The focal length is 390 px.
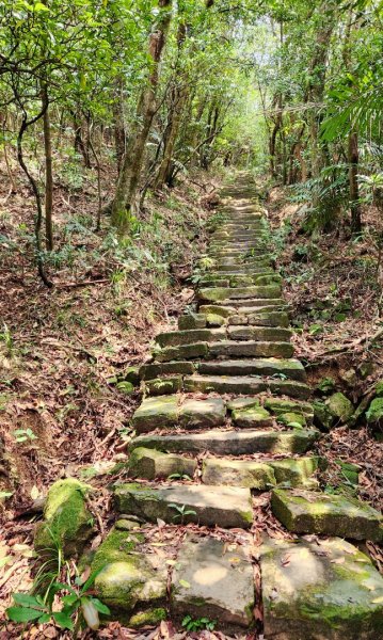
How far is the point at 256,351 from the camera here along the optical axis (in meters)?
4.44

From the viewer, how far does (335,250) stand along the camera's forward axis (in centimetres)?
638

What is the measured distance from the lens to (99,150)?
397 inches

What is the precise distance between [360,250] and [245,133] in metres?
19.5

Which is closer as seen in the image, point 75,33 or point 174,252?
point 75,33

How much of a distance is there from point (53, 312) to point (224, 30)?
1187cm

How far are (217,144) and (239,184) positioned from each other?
326cm

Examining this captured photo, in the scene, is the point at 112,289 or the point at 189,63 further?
the point at 189,63

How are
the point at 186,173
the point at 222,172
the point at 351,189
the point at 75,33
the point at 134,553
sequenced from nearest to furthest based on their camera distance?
the point at 134,553 < the point at 75,33 < the point at 351,189 < the point at 186,173 < the point at 222,172

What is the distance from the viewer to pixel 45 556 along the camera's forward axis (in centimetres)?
237

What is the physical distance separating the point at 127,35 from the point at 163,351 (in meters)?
3.26

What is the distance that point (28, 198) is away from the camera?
21.5ft

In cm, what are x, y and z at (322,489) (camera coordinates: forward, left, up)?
(281, -94, -121)

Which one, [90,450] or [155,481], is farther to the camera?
[90,450]

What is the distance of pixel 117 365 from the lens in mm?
4559

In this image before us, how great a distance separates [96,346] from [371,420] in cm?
303

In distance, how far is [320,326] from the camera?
5.04 meters

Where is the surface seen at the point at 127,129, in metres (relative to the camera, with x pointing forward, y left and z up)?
(8.53, 1.39, 4.14)

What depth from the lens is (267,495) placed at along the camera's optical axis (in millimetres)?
2701

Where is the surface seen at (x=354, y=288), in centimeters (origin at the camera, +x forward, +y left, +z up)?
(542, -226, 43)

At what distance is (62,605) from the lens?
2.14 meters

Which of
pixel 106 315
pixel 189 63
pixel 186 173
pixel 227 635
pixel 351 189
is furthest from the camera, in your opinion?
pixel 186 173

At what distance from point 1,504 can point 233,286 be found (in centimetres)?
448
